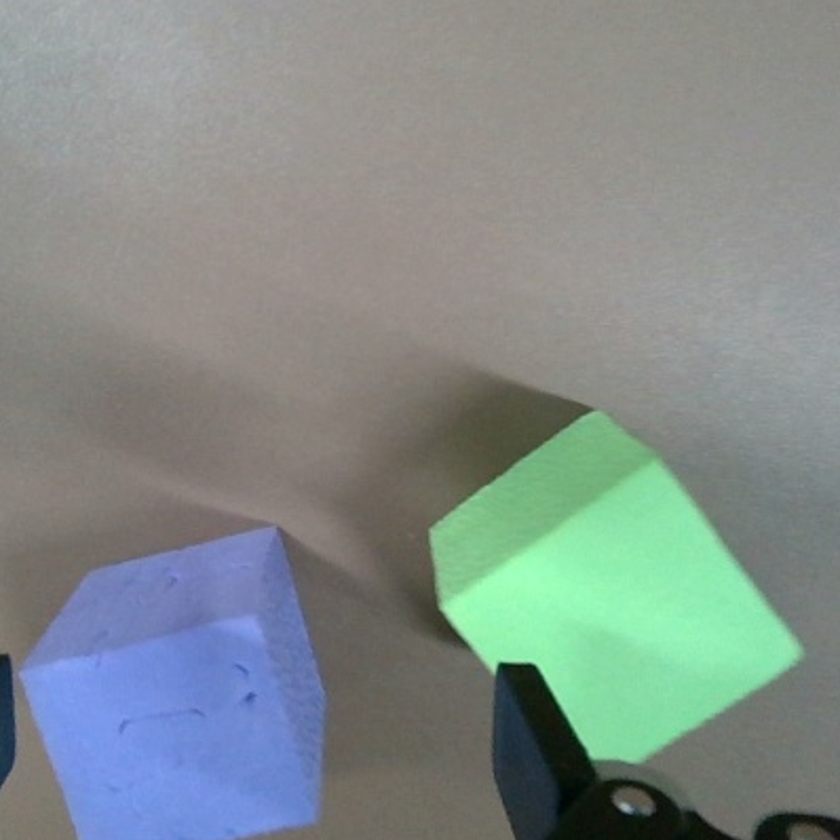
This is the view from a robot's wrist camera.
Operator: Find how much the green block at pixel [583, 568] is above or below the end effector axis, per the wrist camera.
Robot: Approximately 21 millimeters up.
Operator: Give the horizontal offset in the image from the fingertips to the green block at pixel [583, 568].
Robot: Something like 73 millimeters to the right.
Operator: Does the direction the gripper faces take it within 10 millimeters of the purple block at pixel [169, 680]? Reply YES or NO.
Robot: NO
